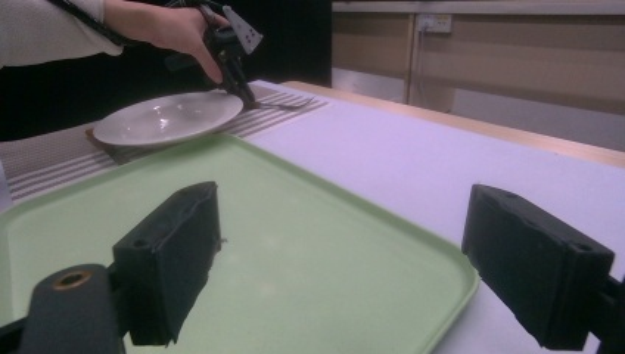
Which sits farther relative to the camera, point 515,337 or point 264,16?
point 264,16

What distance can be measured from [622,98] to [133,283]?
50.89 inches

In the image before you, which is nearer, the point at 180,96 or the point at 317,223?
the point at 317,223

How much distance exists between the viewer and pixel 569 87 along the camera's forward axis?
994 mm

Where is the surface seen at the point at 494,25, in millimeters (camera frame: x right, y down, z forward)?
(616, -509, 1073)

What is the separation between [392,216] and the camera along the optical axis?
276mm

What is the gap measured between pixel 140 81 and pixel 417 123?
0.569 metres

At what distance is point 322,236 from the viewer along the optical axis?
275 millimetres

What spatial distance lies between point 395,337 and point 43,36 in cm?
49.9

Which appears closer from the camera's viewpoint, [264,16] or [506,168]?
[506,168]

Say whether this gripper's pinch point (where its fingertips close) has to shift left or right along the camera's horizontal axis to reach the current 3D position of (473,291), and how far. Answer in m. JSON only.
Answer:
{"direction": "right", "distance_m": 0.096}

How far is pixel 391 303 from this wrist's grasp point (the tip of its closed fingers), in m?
0.138

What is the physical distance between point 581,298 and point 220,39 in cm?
49.7

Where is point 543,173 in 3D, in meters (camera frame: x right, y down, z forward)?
(0.249, -0.004, 0.343)

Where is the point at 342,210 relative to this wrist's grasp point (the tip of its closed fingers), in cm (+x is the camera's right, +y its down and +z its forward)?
(2.0, 2.5, 19.1)

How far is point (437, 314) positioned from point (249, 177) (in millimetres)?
234

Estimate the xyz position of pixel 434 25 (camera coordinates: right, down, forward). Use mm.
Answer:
(462, -571, 1206)

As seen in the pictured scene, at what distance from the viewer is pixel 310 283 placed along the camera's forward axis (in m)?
0.234

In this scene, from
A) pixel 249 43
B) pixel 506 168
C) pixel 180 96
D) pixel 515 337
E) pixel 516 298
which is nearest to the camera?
pixel 516 298

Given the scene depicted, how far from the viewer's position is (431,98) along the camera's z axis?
1.327 metres

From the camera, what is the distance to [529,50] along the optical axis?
1031mm

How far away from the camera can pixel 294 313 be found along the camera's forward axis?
0.704 ft

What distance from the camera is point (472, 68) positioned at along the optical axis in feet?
3.848

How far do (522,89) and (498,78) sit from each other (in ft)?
0.277

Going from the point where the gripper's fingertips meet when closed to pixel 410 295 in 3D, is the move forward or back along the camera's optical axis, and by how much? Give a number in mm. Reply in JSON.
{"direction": "forward", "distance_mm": 108}

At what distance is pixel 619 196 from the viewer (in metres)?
0.300

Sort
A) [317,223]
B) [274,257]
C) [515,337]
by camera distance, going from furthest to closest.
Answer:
[317,223] > [274,257] > [515,337]
